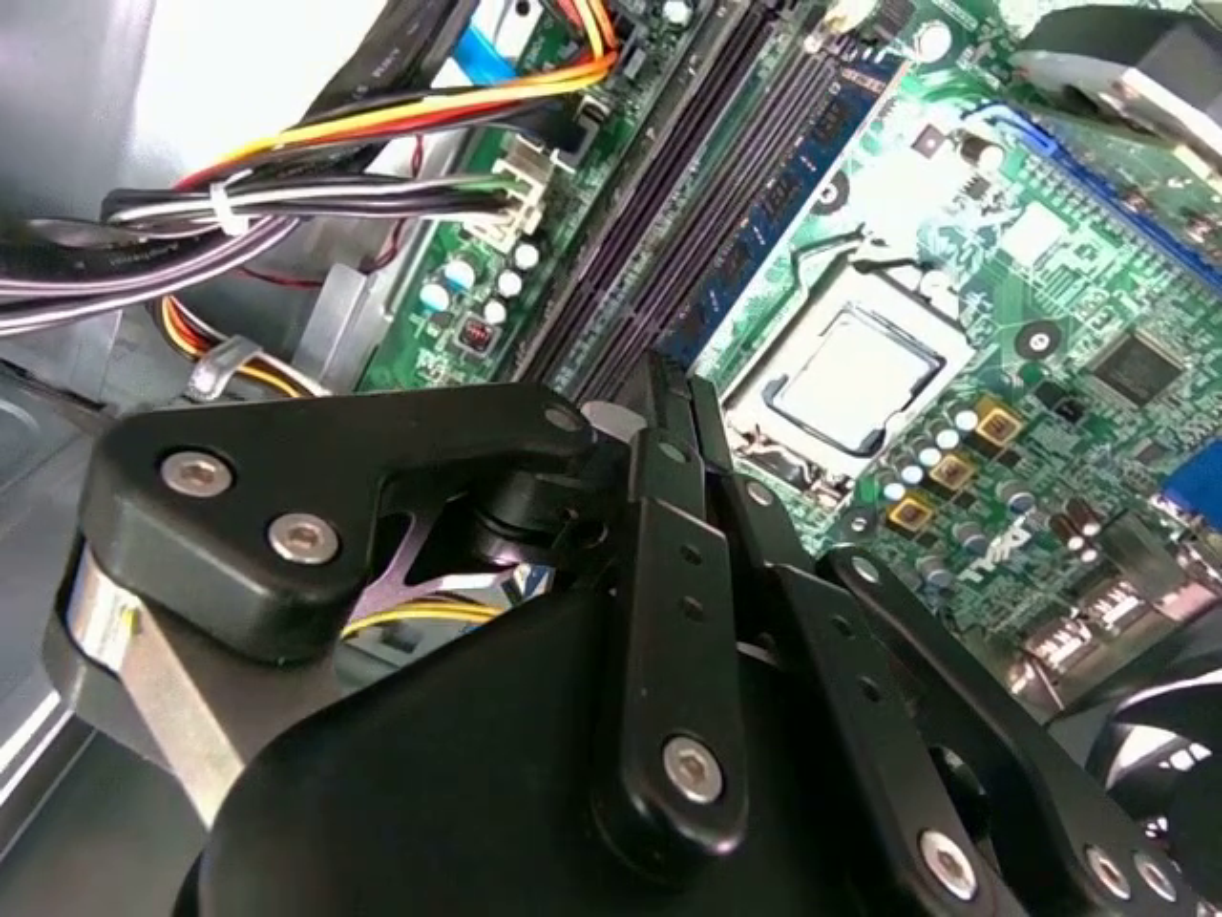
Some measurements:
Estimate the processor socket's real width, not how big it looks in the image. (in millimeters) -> A gripper closing on the processor socket needs an opening of about 55 mm.
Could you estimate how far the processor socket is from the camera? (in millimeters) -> From where the picture was taken, the processor socket is about 208 mm away.
